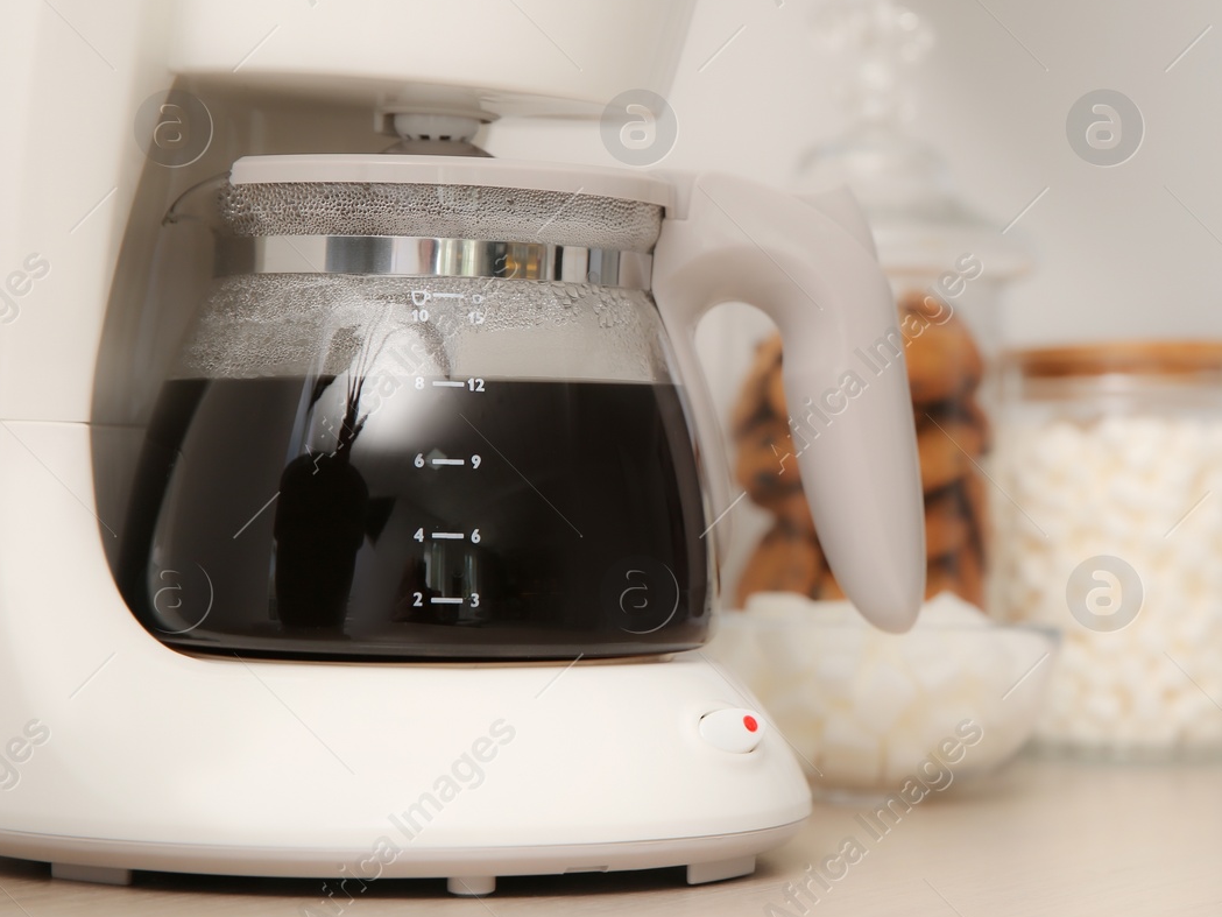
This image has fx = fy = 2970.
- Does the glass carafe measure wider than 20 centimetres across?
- No
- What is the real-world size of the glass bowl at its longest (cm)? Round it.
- 11 centimetres
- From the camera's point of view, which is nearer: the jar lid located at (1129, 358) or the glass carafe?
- The glass carafe
